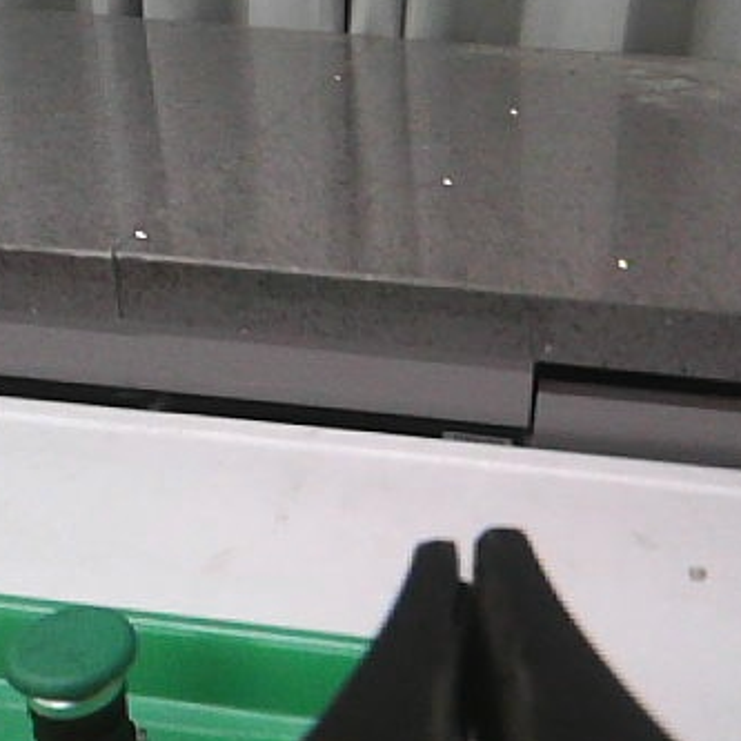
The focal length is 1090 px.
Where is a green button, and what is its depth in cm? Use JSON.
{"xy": [74, 650], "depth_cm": 34.1}
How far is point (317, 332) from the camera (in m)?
0.578
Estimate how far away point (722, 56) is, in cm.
107.1
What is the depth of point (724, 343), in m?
0.549
